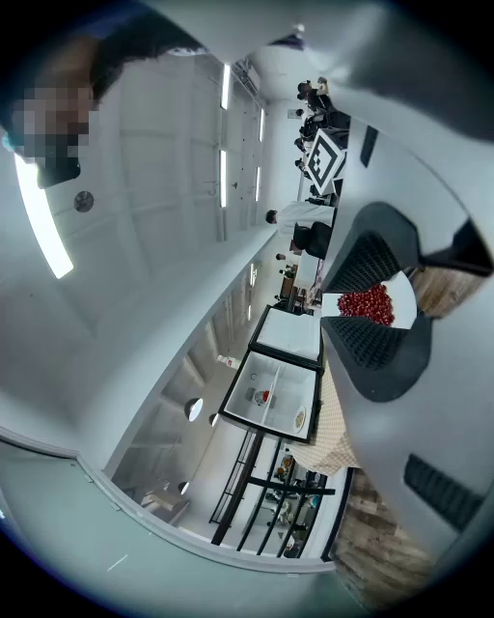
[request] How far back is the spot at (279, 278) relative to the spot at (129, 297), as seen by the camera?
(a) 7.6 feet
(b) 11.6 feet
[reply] b
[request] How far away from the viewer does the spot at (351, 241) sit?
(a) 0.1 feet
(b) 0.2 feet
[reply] b
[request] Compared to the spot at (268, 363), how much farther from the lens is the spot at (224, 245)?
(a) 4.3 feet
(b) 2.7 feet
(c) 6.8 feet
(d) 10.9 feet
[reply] d
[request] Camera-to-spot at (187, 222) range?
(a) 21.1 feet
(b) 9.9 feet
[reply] b
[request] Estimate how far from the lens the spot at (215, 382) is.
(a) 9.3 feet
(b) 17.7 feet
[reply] b
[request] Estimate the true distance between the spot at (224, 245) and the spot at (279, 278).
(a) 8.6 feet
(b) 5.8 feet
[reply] a
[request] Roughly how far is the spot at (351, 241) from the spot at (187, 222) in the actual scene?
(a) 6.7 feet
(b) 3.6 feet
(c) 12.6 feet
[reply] c
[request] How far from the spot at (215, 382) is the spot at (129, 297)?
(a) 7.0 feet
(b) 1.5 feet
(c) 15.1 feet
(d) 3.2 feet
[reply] c
